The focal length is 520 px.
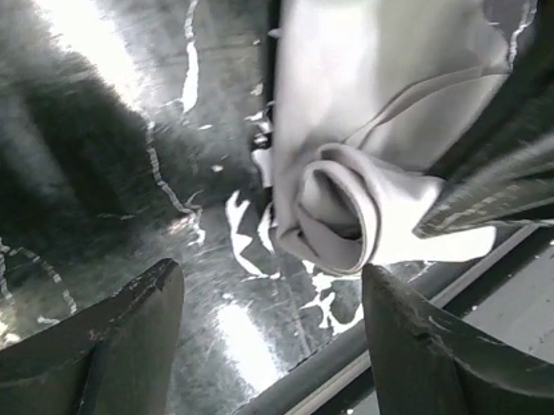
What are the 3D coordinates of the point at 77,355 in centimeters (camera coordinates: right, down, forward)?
(-3.0, 2.3, 7.9)

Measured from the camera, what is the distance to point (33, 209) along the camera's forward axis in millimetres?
142

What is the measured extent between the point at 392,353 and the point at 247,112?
0.09m

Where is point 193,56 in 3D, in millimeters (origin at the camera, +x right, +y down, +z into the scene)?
(-24, -44, 150)

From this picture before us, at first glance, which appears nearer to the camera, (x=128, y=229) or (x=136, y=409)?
(x=136, y=409)

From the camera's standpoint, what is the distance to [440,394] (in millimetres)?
82

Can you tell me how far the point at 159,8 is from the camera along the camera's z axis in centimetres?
14.1

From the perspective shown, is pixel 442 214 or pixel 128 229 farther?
pixel 442 214

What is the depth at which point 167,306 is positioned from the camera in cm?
12.6

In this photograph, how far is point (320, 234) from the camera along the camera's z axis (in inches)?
7.14

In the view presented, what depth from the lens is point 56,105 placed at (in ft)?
0.45

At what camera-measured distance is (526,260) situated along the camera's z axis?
27.8 centimetres

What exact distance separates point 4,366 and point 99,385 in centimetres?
1.4

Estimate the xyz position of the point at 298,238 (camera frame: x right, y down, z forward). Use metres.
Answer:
(0.008, 0.011, 0.185)

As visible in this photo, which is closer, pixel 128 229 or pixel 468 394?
pixel 468 394

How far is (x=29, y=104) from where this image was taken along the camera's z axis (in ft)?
0.43

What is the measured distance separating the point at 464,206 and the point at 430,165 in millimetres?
19

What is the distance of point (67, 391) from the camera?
2.68 inches

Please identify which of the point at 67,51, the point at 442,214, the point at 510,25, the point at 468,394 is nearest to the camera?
the point at 468,394

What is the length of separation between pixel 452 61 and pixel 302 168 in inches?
2.92

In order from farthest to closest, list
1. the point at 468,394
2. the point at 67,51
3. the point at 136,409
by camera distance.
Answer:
the point at 67,51, the point at 136,409, the point at 468,394

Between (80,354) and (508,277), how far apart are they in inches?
9.74
